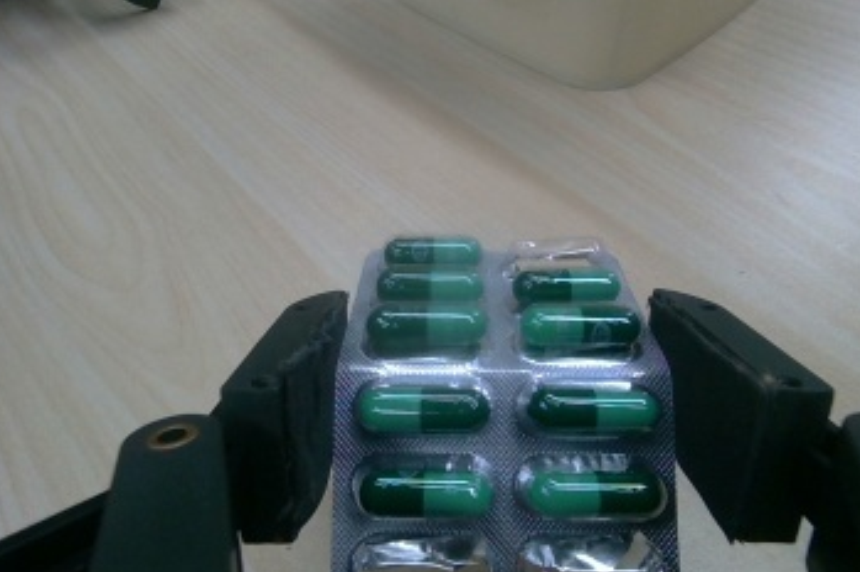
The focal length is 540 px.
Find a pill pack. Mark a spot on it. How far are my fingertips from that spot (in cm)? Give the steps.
Where the fingertips would meet: pixel (490, 319), depth ≈ 11.2 cm
Pill pack: pixel (503, 459), depth ≈ 7.6 cm
Ahead = object depth - fingertip depth = 7.6 - 11.2 = -3.6 cm
Right of the fingertips ≈ -0.1 cm
Down from the fingertips ≈ 1.8 cm
Total distance = √(ahead² + right² + down²) = √((-3.6)² + (-0.1)² + 1.8²) = 4.0 cm
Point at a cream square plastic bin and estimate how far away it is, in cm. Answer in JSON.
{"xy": [600, 38], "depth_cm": 19.7}
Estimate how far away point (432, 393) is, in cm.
7.6
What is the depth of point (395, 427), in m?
0.075
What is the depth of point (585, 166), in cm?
18.9
